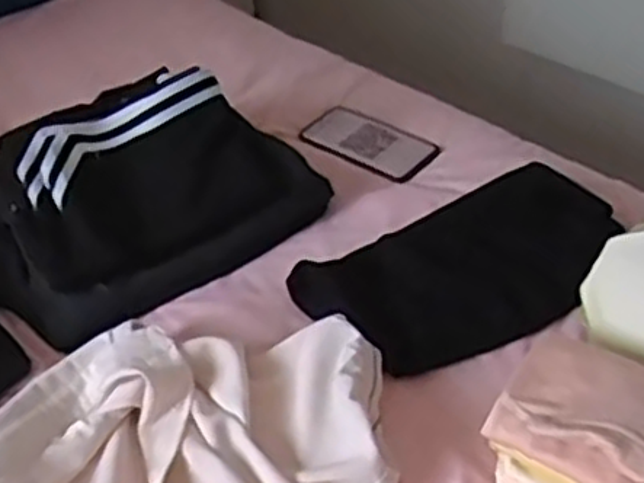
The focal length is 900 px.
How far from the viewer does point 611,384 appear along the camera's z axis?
0.663m

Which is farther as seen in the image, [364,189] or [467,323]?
[364,189]

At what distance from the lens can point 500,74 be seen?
168.5 centimetres

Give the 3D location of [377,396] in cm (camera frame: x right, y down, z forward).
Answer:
(4.5, 12.5, 73.0)

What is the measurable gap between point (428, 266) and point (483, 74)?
0.979 meters

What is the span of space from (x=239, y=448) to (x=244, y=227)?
274 mm

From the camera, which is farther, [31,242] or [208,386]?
[31,242]

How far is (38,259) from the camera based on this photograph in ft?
2.767

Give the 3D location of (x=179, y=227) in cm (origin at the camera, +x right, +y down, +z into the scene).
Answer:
(-14.0, -1.4, 89.5)

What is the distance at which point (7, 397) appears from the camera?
0.787 metres

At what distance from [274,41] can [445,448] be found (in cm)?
73.9

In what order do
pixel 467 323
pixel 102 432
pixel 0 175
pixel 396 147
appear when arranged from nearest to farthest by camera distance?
pixel 102 432
pixel 467 323
pixel 0 175
pixel 396 147

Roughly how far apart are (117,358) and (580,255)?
1.362 feet

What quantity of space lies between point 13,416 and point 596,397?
0.452m

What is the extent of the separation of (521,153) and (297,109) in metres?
0.289

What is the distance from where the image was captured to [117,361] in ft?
2.456

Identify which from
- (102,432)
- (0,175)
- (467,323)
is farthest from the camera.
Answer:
(0,175)

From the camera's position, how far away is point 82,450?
2.368 feet

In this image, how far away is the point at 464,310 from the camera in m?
0.813

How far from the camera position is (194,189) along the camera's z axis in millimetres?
906

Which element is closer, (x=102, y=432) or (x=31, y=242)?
(x=102, y=432)

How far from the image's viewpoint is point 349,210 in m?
0.961

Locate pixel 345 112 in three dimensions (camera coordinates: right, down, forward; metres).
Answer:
(0.029, -0.158, 1.107)
